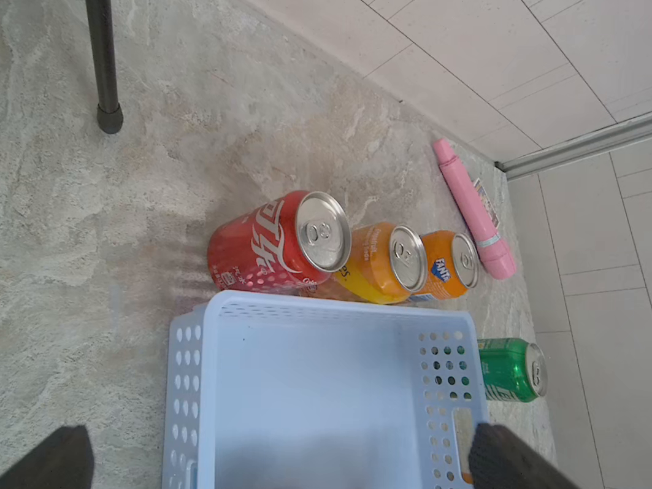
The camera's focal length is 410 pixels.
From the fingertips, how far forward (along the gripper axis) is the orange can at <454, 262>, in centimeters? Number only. 25.8
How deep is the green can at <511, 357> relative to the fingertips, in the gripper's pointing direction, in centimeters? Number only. 26.2
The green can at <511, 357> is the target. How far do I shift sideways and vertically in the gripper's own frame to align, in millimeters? right 245; down 248
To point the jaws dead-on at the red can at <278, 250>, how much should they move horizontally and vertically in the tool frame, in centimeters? left 0.4; down 6.1
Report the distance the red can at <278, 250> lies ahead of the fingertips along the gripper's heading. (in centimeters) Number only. 17.0
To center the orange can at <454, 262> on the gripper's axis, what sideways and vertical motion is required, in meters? right 0.160; down 0.130
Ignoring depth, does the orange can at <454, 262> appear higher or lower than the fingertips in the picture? higher
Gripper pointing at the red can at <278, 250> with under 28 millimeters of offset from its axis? nope
